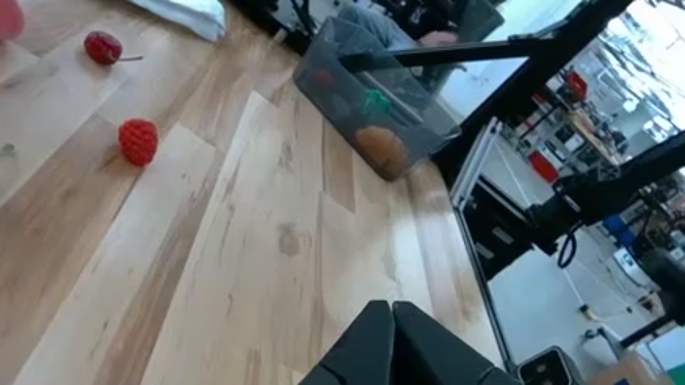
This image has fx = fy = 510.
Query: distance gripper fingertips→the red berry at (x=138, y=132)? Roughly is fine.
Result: Approximately 26cm
